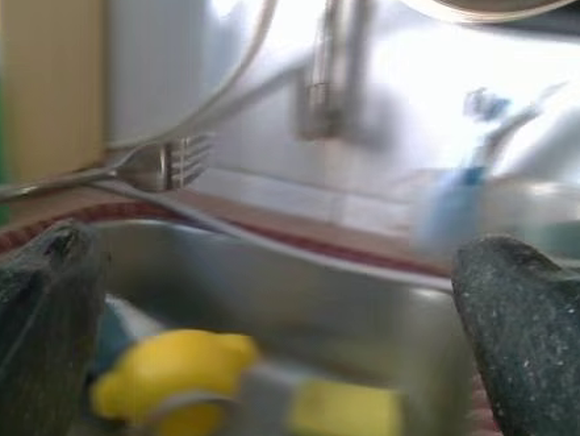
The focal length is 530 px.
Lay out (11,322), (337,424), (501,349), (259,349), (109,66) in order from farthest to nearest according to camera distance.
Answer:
(109,66), (259,349), (337,424), (501,349), (11,322)

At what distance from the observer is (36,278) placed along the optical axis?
0.228 feet

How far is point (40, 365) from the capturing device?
0.07m

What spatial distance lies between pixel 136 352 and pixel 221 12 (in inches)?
14.76

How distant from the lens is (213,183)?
636 millimetres

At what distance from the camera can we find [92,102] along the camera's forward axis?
2.028ft

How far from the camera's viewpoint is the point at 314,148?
581mm

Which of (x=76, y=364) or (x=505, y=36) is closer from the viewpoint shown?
(x=76, y=364)

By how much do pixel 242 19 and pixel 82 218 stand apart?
275mm

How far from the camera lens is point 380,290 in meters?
0.49

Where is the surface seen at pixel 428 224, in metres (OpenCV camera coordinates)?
(0.124, 0.006, 0.494)

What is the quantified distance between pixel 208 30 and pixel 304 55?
11.9 centimetres

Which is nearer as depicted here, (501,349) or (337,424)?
(501,349)

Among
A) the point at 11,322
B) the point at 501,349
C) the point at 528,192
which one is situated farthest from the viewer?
the point at 528,192

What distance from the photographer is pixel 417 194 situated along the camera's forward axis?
1.638ft

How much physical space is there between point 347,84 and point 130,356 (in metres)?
0.34

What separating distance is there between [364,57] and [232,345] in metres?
0.31

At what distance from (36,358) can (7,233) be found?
1.487 feet

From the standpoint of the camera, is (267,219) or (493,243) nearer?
(493,243)

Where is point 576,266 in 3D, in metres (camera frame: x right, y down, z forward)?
(0.208, 0.036, 0.406)

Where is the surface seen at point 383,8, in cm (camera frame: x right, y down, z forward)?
(8.9, -20.2, 52.3)

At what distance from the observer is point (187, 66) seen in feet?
2.01

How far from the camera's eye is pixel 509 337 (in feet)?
0.27
